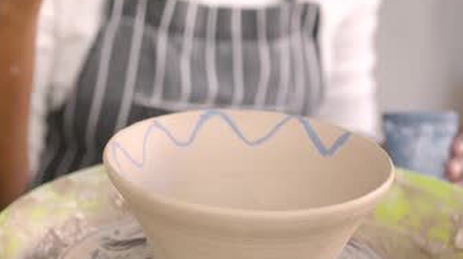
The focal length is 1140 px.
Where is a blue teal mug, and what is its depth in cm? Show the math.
Pixel: (420, 140)
Edge pixels: (384, 133), (452, 146)
Size in pixels = √((452 - 384)² + (146 - 133)²) = 69 px
Physical size ≈ 7.0 cm
Distance = focal length · physical size / size in pixels = 1140 · 7.0 / 69 = 115.7 cm
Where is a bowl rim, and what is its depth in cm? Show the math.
Pixel: (247, 212)
Edge pixels: (111, 182), (388, 190)
Size in pixels = √((388 - 111)² + (190 - 182)²) = 277 px
Physical size ≈ 19.5 cm
Distance = focal length · physical size / size in pixels = 1140 · 19.5 / 277 = 80.3 cm
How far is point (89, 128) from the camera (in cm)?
150.9
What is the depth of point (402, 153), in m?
1.156
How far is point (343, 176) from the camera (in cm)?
92.6
